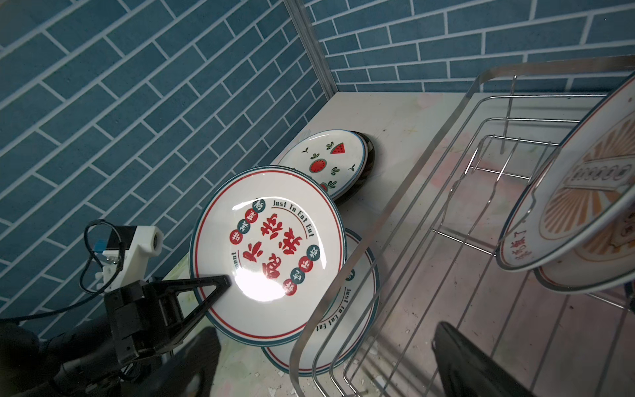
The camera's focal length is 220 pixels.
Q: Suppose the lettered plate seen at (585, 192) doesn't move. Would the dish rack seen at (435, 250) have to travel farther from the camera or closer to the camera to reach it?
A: closer
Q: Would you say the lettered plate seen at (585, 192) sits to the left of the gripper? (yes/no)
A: no
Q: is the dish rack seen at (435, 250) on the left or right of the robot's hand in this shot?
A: right
